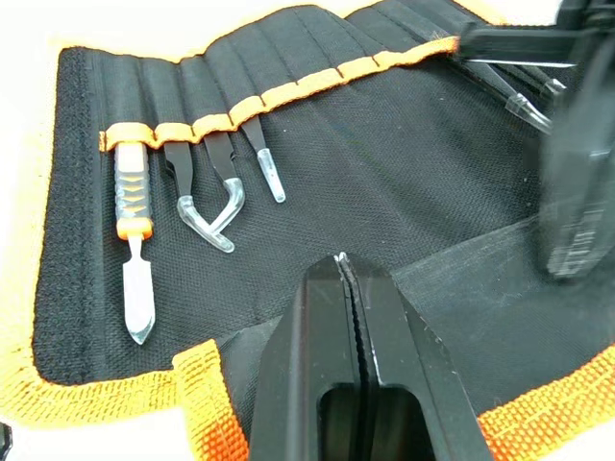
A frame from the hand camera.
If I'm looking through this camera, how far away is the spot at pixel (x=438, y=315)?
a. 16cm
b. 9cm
b.

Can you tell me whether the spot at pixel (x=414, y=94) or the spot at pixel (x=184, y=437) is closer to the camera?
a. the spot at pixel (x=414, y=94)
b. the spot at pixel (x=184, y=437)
b.

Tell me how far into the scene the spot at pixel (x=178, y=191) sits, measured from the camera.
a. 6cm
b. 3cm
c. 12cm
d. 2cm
c.

